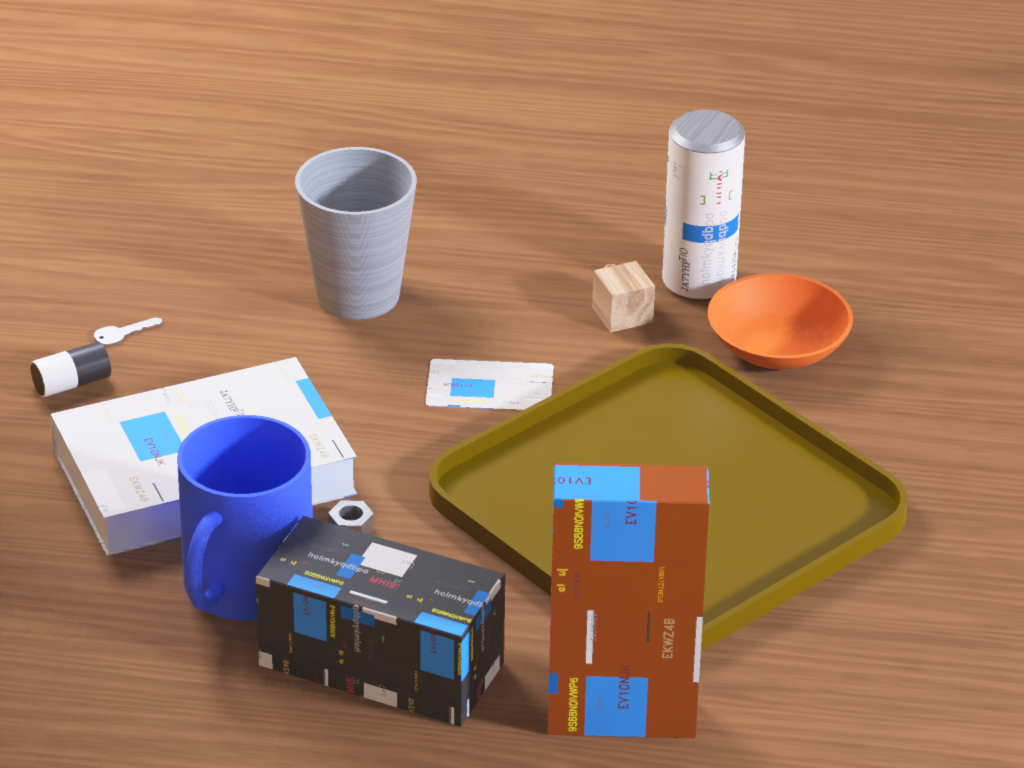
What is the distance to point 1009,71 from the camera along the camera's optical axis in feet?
9.325

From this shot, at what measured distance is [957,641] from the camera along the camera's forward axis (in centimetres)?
229.4

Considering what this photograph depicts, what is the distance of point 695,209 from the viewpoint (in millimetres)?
2536

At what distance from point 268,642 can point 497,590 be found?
0.492 ft

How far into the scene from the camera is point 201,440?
2300mm

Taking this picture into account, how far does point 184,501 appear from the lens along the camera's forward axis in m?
2.271

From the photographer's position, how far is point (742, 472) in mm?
2425

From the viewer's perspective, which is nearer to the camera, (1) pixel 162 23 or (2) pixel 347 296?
(2) pixel 347 296

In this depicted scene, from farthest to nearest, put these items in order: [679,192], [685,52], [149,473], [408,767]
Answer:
[685,52] → [679,192] → [149,473] → [408,767]

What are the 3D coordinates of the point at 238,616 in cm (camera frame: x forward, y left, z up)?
(229.9, 17.5, -14.8)

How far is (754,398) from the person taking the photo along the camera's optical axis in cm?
248.1

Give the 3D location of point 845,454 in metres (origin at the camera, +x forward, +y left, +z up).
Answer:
(2.427, -0.225, -0.047)

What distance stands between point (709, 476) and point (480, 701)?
27.1cm

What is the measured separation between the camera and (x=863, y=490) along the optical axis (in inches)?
94.91

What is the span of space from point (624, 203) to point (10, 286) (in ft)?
1.507

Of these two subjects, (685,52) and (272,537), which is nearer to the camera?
(272,537)

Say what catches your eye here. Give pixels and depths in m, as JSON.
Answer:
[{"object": "box", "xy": [627, 599], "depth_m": 2.151}, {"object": "battery", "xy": [70, 369], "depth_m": 2.477}]

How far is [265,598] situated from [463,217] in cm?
52.2
